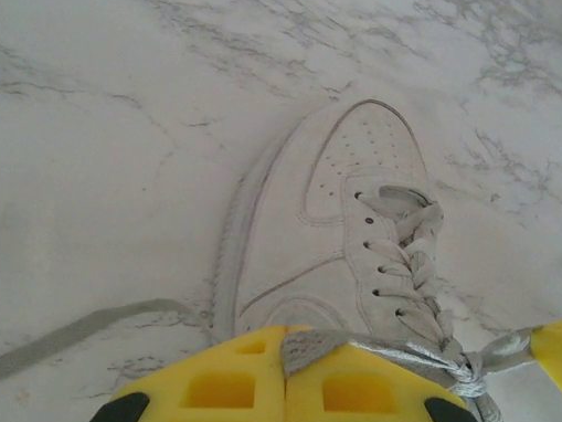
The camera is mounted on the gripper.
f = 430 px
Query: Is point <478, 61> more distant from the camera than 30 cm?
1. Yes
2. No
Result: 1
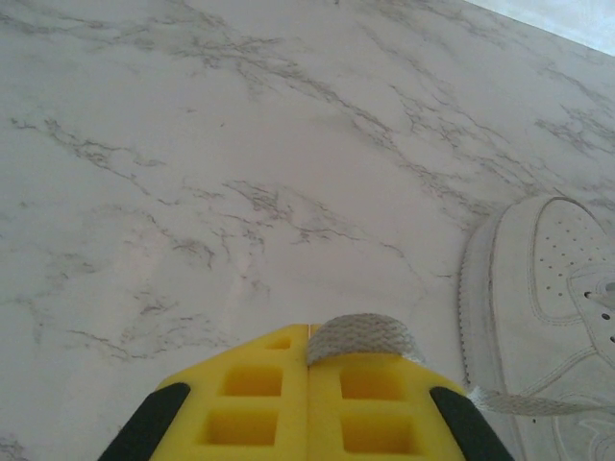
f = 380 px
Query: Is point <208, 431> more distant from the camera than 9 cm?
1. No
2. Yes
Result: 1
